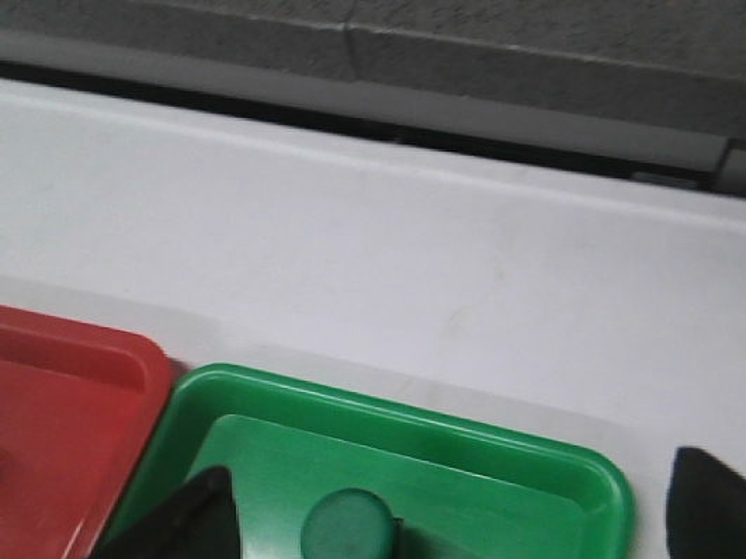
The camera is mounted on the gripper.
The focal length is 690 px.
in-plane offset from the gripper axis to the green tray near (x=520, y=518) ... Right 0.034 m and down 0.146 m.
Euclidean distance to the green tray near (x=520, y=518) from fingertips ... 0.247 m.
